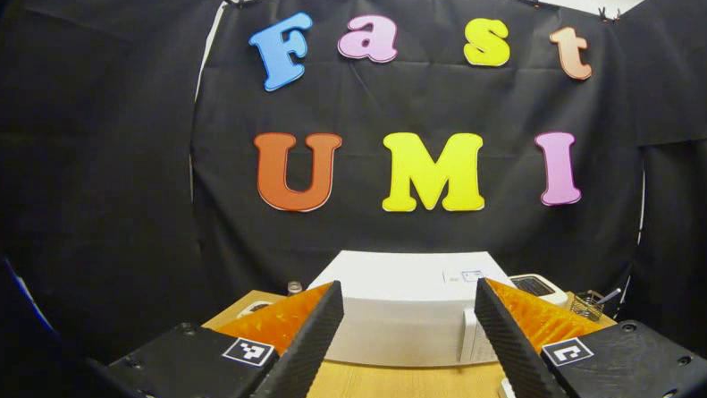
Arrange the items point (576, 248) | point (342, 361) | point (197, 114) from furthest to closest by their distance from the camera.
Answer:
point (197, 114) → point (576, 248) → point (342, 361)

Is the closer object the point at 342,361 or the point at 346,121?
the point at 342,361

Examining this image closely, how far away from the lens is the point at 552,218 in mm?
803

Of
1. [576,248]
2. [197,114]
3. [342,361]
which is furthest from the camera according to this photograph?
[197,114]

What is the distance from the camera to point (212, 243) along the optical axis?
3.134 ft

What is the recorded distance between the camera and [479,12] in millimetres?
800

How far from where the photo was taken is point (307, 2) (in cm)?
90.2

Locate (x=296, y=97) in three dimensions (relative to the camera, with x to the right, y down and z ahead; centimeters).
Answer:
(-21.4, -38.9, 93.5)

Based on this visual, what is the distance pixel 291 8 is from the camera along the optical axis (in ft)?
2.995

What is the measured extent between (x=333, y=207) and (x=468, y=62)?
74.1 cm

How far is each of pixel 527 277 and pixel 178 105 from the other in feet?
4.147

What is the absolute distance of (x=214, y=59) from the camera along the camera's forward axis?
0.925 m

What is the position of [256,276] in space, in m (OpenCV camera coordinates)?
(-0.361, 0.327, 0.978)

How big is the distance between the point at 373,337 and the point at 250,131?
0.818 metres

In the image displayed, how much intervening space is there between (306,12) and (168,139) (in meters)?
0.755

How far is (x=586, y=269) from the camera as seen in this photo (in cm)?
75.0

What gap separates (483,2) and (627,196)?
1.044 m

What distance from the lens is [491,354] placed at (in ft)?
1.469

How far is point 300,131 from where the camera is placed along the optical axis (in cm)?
93.7

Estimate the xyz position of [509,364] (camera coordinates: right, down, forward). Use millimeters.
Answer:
(52, 74, 79)

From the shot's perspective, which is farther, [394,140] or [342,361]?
[394,140]

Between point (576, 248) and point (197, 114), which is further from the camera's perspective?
point (197, 114)

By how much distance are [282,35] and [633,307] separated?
186.1cm
